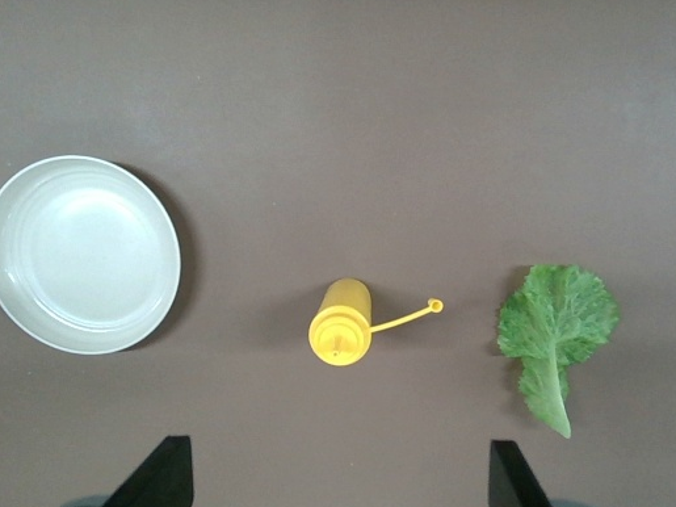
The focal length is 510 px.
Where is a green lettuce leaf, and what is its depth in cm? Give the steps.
Pixel: (555, 331)
Edges: (523, 400), (579, 267)
Size in the image = sqrt((579 - 523)^2 + (400 - 267)^2) = 144 px
True size: about 14.7 cm
Depth = focal length * true size / size in the image = 510 * 14.7 / 144 = 52.1 cm
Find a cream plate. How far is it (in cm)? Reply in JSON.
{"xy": [80, 252], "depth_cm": 51.8}
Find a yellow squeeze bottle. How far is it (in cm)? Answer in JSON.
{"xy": [340, 323], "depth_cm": 37.9}
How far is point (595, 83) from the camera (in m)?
0.486
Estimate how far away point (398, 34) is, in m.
0.483
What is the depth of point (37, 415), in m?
0.554
